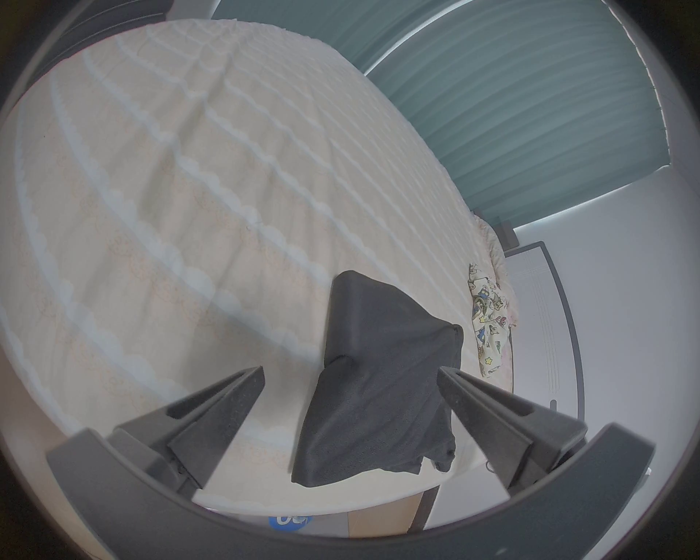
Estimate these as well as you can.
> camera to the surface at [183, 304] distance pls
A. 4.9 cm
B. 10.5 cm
B
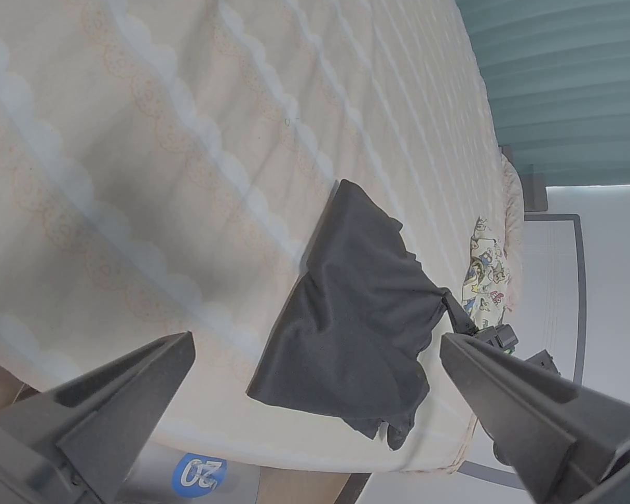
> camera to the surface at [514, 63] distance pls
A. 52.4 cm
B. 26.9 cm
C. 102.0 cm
C
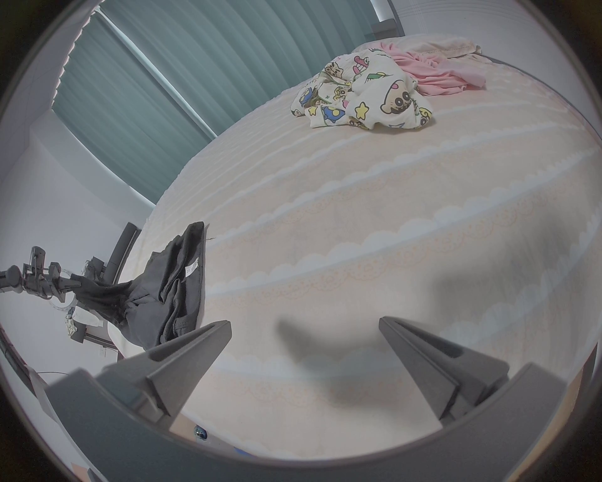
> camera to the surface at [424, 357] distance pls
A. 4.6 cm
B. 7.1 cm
A
